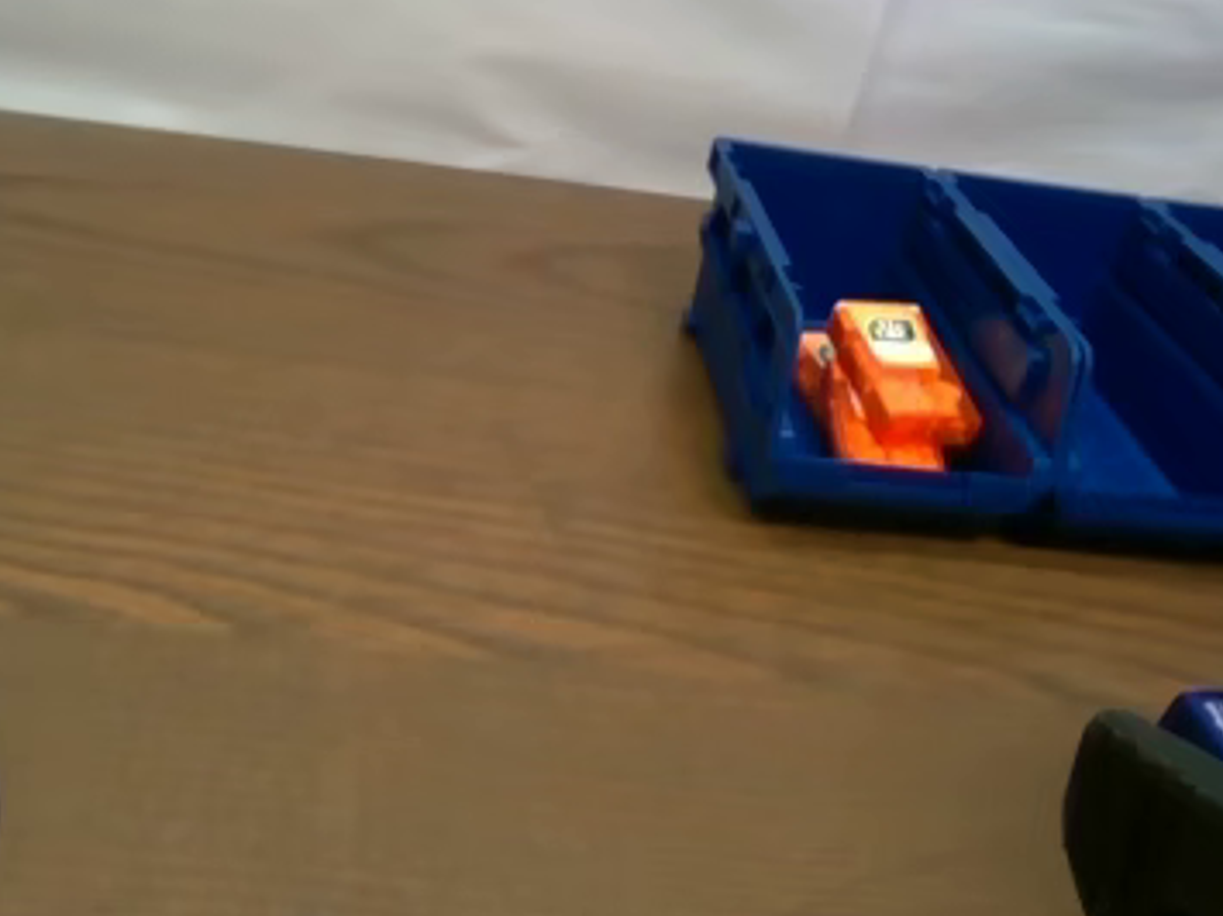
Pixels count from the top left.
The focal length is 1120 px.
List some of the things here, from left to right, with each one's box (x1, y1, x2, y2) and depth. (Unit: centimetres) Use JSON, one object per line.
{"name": "orange toy", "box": [796, 331, 944, 472], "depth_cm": 40.4}
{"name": "orange toy", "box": [827, 303, 982, 448], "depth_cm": 39.5}

